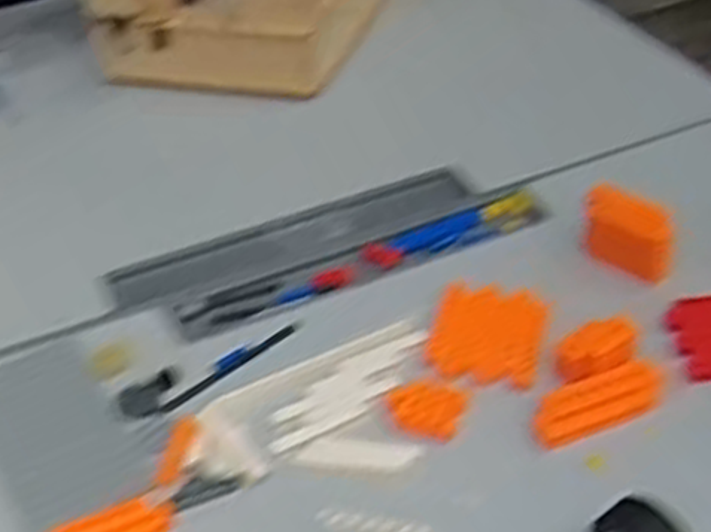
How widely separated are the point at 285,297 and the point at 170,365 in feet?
0.29

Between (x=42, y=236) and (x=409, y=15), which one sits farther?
(x=409, y=15)

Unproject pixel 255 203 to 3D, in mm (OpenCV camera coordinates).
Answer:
(-67, -42, 774)

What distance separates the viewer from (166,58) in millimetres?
866

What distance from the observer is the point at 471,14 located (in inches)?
39.50

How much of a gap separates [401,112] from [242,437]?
0.56 meters

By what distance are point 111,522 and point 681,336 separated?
30.9 cm

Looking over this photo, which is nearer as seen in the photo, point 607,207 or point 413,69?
point 607,207

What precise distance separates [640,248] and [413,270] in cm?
13.9

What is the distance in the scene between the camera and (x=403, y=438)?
571mm

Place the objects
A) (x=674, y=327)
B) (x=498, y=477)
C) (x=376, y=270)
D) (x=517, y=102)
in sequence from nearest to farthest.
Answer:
(x=498, y=477)
(x=674, y=327)
(x=376, y=270)
(x=517, y=102)

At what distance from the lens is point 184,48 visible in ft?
2.81

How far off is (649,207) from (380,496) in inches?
9.51

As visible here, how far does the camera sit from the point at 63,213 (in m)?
0.75

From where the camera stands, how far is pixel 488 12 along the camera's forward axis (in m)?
0.99

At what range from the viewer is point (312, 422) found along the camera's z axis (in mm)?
584

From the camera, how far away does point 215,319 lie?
2.214 ft

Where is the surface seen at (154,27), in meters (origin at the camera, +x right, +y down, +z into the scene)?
(-0.153, -0.181, 0.864)

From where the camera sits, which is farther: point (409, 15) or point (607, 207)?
point (409, 15)

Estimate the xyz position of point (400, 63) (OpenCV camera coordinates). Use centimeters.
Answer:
(4.2, -19.0, 106.0)

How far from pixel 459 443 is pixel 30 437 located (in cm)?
22.2

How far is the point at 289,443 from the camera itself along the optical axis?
574mm

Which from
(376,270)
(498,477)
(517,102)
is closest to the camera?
(498,477)
